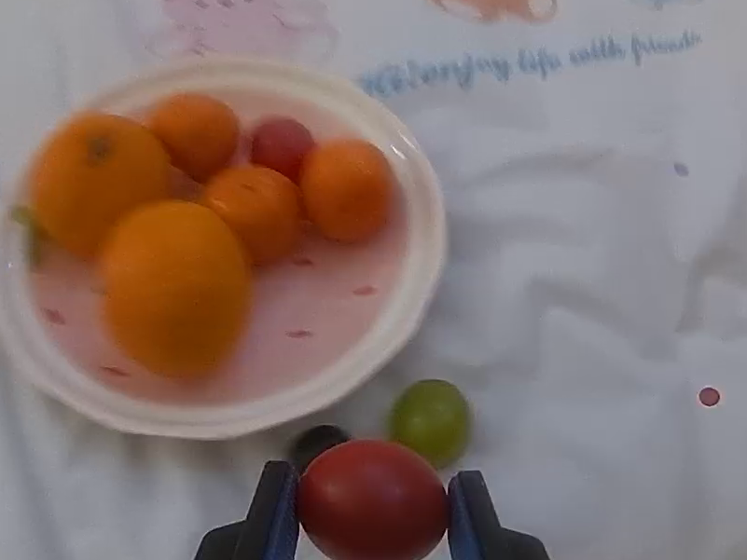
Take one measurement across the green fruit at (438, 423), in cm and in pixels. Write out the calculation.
True span ~ 3.1 cm
Opposite edges: (397, 397), (469, 442)
Apparent span = sqrt((469 - 397)**2 + (442 - 397)**2) = 85 px
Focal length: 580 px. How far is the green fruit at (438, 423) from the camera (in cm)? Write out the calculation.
Distance = focal length * true span / apparent span = 580 * 3.1 / 85 = 21.2 cm
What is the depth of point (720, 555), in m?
0.190
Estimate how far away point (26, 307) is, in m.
0.203
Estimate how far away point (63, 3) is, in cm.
28.9
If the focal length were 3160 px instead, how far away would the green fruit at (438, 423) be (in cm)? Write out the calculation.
Distance = focal length * true span / apparent span = 3160 * 3.1 / 85 = 115.2 cm
